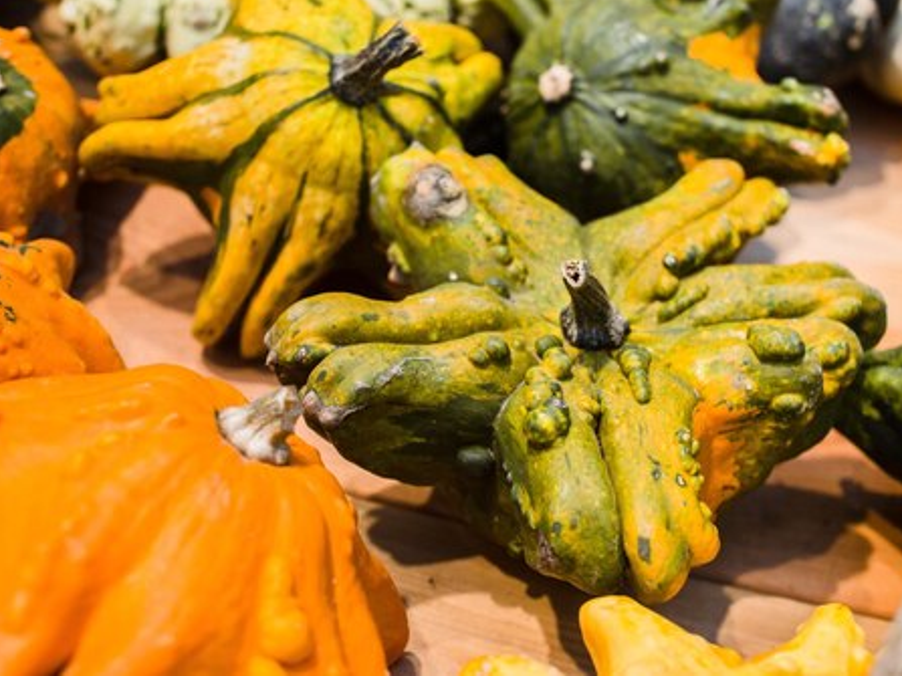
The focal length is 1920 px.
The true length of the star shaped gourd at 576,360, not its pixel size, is one hundred twenty-four millimetres.
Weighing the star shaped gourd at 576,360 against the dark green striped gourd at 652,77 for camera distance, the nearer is the star shaped gourd.
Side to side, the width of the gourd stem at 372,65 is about ten millimetres.
